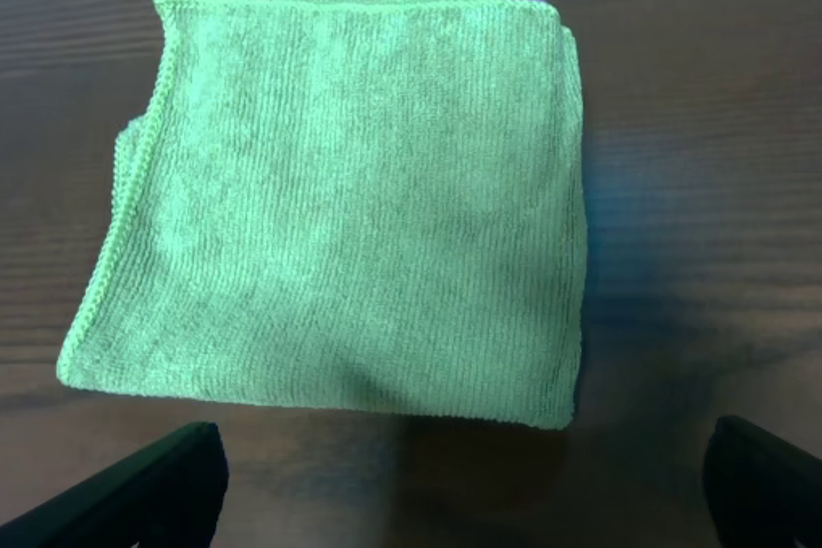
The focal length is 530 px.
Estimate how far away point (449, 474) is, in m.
0.167
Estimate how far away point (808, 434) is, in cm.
15.7
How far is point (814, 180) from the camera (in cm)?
19.5
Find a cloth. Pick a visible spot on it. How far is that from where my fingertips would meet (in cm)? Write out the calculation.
Where the fingertips would meet: pixel (449, 444), depth ≈ 9.5 cm
Cloth: pixel (344, 254), depth ≈ 15.8 cm
Forward = object depth − fingertip depth = 15.8 − 9.5 = 6.3 cm
Right of the fingertips ≈ -3.2 cm
Down from the fingertips ≈ -3.5 cm
Distance = √(forward² + right² + down²) = √(6.3² + (-3.2)² + (-3.5)²) = 7.9 cm
